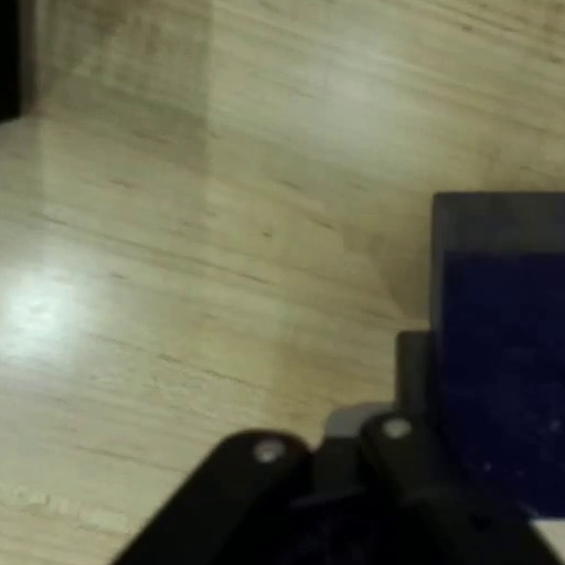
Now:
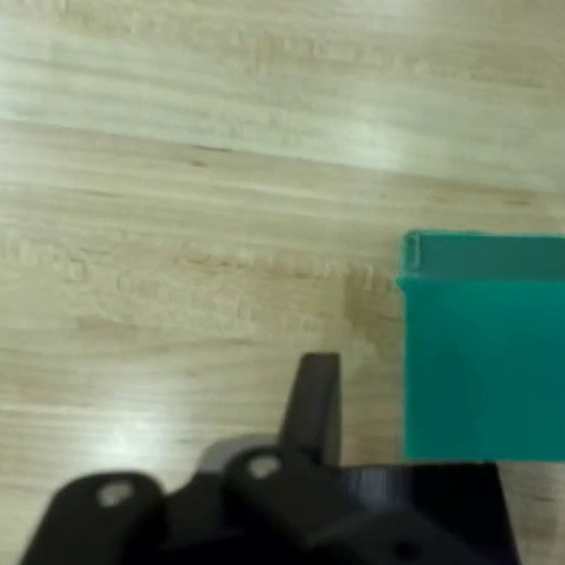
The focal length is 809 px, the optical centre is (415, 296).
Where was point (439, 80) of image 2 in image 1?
out of view
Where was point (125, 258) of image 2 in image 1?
out of view
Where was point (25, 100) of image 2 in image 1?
out of view
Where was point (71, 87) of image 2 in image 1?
out of view
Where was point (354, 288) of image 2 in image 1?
out of view
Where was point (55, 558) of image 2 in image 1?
on the gripper
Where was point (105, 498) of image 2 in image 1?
on the gripper
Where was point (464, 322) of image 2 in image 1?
out of view
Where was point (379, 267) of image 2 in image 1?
out of view
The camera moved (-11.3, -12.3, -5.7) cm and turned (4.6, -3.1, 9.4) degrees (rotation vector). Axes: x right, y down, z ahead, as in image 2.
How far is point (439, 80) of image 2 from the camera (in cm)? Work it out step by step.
Match in image 1: out of view, so can't triangulate
Depth ≈ 21.0 cm
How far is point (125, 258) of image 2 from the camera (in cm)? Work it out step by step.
Match in image 1: out of view, so can't triangulate
Depth ≈ 22.4 cm
